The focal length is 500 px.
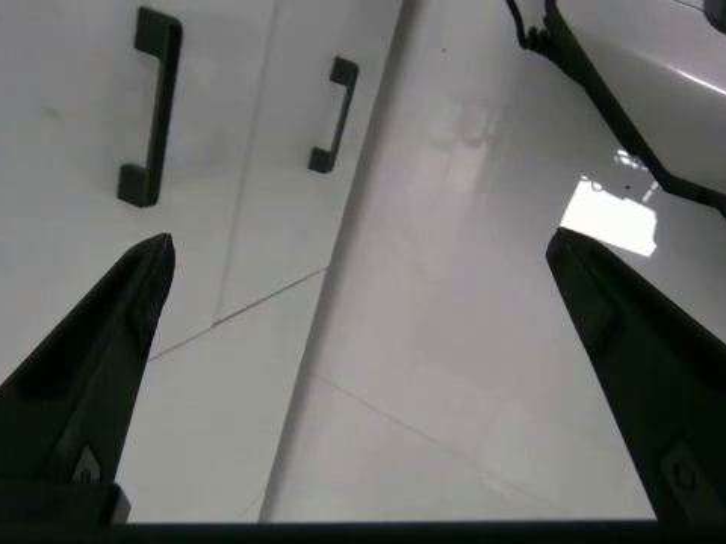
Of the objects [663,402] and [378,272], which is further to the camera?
[378,272]

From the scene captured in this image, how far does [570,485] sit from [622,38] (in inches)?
20.24

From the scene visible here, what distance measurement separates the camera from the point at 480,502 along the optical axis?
0.673 meters

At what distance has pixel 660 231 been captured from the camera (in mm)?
537

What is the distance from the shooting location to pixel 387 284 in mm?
664

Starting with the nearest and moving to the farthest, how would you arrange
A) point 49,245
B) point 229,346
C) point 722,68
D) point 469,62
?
1. point 49,245
2. point 722,68
3. point 229,346
4. point 469,62

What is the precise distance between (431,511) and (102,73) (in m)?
0.700

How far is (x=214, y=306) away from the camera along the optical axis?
1.207 feet

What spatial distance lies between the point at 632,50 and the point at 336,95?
0.207m

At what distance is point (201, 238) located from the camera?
1.081ft

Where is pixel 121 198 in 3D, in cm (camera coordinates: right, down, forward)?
(-13.2, -4.0, 26.1)

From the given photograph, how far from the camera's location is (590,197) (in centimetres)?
55.4

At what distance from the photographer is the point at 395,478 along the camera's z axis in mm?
718

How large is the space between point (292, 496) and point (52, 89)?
73.8cm

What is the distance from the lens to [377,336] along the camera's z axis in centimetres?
68.6

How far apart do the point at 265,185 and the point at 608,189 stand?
38.1cm

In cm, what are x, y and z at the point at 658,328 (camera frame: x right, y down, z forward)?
(5.7, 1.1, 9.9)

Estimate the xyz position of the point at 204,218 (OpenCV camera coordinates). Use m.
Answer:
(-0.106, -0.036, 0.324)

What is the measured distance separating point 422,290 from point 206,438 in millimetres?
331

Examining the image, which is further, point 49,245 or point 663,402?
point 49,245

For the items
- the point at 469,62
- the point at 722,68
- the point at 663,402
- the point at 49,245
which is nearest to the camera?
the point at 663,402

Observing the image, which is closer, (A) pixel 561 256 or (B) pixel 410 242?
(A) pixel 561 256

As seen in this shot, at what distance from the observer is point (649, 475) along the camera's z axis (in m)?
0.098
